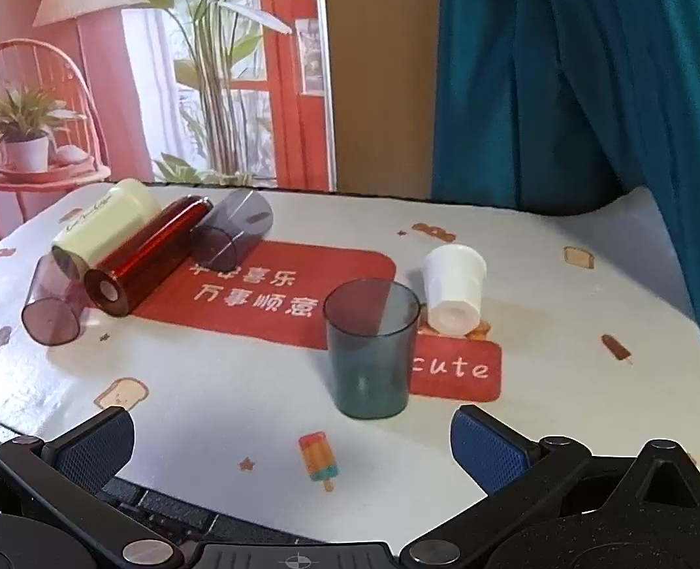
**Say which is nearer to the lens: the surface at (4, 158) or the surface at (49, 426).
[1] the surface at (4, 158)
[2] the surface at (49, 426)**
[2] the surface at (49, 426)

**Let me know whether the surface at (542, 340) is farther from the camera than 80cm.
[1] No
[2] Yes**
[1] No

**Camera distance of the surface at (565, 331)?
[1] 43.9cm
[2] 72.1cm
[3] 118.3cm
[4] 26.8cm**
[1] 43.9cm

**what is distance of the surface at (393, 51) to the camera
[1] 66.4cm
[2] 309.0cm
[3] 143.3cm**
[1] 66.4cm

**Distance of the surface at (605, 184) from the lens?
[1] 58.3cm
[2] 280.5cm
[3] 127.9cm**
[1] 58.3cm

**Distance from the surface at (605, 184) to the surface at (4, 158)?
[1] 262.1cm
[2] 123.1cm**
[2] 123.1cm

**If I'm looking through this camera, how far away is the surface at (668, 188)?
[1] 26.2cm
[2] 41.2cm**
[2] 41.2cm

